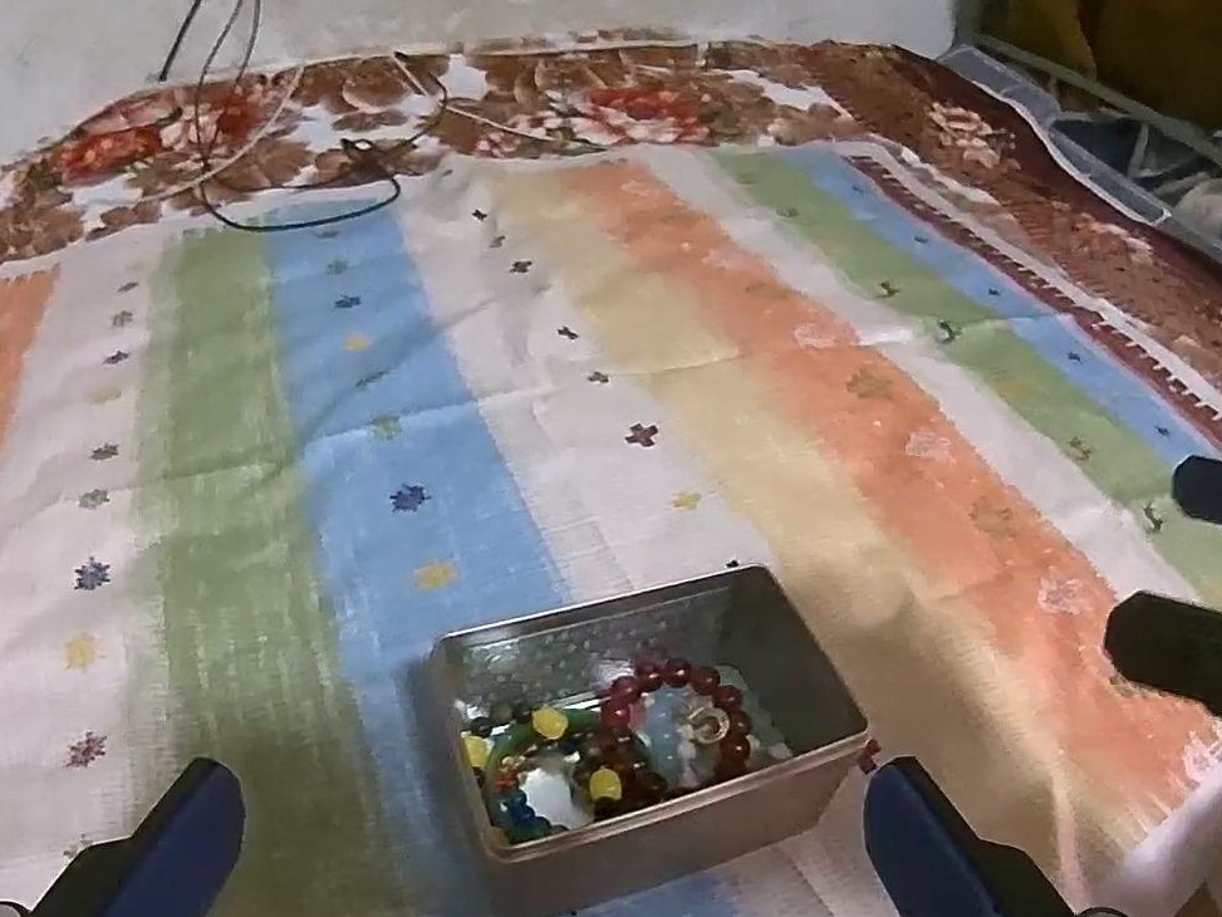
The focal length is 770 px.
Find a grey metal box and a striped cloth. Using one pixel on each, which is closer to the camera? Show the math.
Grey metal box: at (671, 835), depth ≈ 24.5 cm
Striped cloth: at (239, 529), depth ≈ 40.1 cm
Depths: 24.5 < 40.1
Closer: grey metal box
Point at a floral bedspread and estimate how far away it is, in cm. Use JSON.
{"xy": [665, 101], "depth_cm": 87.9}
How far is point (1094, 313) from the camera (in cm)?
64.7
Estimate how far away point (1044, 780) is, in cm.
29.6
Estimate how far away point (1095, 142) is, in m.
0.890
